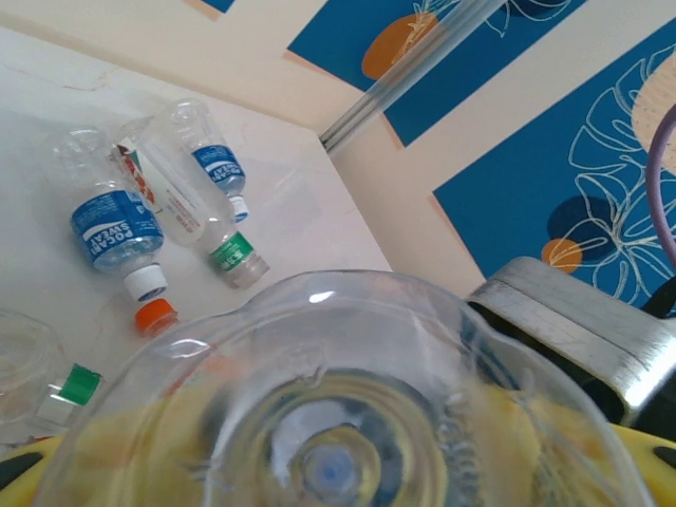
Q: Guess how far the blue-labelled bottle at (116, 229) is from the lens.
A: 33.5 cm, roughly.
Q: Find the true width of the blue-labelled bottle at (116, 229).
A: About 5.9 cm.
Q: wondering how long the blue-labelled bottle at (116, 229) is
A: It's 15.6 cm long.
